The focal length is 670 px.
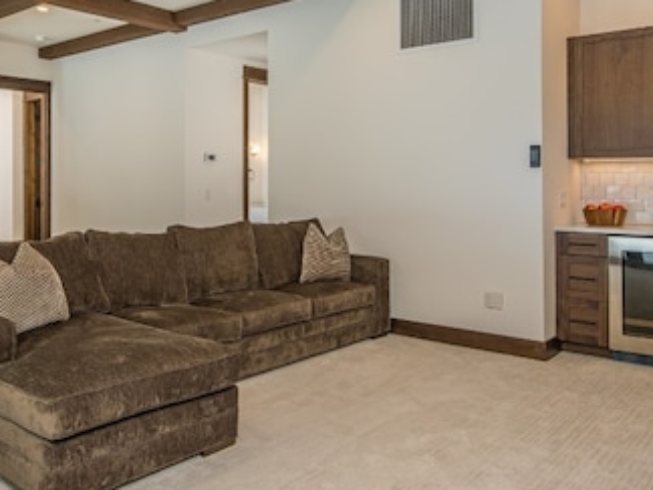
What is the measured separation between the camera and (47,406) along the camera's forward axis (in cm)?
235

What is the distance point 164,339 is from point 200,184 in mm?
4622

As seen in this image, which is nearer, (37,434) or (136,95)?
(37,434)

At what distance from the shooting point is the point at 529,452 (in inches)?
124

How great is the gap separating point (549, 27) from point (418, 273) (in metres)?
2.01

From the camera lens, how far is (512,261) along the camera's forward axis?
16.3ft

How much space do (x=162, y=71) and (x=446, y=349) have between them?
4512mm

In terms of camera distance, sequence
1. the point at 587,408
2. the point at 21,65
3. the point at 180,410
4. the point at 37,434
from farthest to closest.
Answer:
the point at 21,65, the point at 587,408, the point at 180,410, the point at 37,434

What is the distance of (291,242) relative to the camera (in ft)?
17.3

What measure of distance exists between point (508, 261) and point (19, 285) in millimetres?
3331

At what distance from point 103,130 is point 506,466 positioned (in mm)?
6645

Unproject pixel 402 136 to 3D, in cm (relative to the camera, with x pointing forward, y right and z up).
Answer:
(545, 59, 87)

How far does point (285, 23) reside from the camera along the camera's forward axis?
20.1ft

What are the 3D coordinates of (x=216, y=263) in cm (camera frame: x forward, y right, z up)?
(467, -78, -13)

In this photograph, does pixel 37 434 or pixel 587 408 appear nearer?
pixel 37 434

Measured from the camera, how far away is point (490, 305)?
5.10 meters

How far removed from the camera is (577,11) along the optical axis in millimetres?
5309

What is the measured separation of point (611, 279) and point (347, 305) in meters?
1.81

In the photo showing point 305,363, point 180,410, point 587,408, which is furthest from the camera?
point 305,363

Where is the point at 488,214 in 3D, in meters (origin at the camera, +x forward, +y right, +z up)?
(5.06, 1.17, 0.22)

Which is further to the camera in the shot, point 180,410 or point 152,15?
point 152,15

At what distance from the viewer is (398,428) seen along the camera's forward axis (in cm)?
341

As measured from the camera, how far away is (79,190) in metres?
8.48
